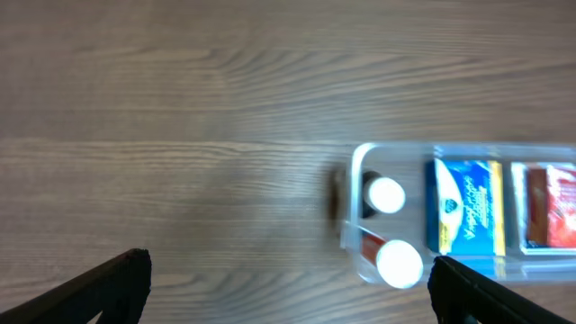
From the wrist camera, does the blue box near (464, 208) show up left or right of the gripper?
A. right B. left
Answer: A
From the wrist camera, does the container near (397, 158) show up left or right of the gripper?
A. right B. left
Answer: A
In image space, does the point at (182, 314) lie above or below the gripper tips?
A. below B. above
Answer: A
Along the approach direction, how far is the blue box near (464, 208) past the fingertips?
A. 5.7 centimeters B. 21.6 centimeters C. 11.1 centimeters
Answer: B
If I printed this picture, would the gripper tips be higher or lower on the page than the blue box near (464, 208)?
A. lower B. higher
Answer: A
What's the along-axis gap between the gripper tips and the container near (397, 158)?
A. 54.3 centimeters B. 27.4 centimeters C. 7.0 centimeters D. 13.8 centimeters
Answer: B
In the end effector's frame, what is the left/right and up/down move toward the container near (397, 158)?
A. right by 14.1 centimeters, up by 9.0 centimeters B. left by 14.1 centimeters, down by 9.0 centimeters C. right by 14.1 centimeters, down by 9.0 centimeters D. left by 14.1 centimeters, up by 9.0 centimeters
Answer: C
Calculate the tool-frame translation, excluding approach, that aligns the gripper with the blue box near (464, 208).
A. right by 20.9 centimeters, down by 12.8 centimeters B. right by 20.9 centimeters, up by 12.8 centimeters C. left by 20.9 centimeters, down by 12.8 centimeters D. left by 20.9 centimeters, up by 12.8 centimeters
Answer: A
